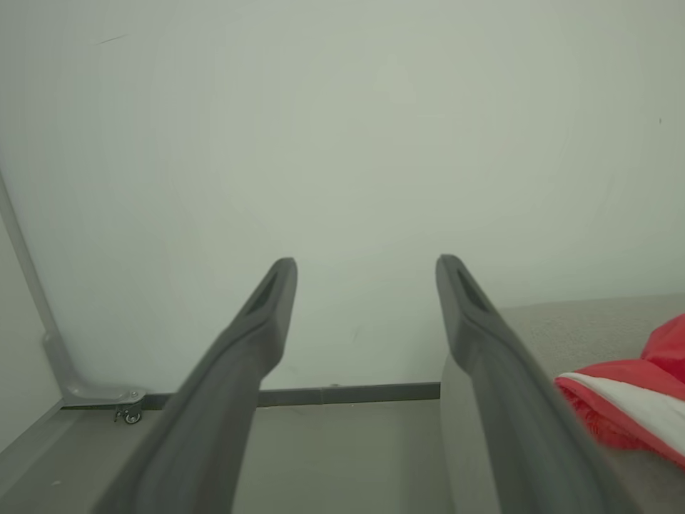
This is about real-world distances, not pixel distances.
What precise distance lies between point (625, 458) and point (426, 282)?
50.3cm

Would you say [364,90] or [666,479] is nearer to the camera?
[666,479]

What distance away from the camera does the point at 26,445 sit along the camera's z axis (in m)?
0.748

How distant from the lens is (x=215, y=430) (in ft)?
0.206

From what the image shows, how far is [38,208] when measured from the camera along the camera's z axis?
79.3 cm

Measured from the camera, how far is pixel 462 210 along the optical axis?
2.253 feet

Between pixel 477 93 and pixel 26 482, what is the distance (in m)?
1.197

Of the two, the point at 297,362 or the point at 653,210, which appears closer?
the point at 653,210

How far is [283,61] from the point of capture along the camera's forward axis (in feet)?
2.113

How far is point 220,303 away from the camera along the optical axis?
31.93 inches

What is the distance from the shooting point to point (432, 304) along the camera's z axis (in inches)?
29.88

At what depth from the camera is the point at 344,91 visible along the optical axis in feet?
2.125

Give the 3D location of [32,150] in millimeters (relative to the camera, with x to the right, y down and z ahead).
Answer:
(-654, -225, 757)

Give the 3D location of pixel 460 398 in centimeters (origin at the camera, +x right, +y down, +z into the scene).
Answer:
(14.9, 17.8, 42.9)

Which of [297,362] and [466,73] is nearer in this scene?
[466,73]

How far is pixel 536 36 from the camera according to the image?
1.910 feet

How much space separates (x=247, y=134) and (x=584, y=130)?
1.986 feet

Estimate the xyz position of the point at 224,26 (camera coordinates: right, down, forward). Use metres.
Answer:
(-0.203, -0.397, 0.639)

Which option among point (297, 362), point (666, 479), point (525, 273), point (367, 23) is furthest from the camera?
point (297, 362)

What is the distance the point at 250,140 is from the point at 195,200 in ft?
0.562

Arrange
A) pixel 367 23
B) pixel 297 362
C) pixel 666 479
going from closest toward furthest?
pixel 666 479, pixel 367 23, pixel 297 362

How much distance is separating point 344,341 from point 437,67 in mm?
572

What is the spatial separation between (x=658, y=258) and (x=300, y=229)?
2.330 feet
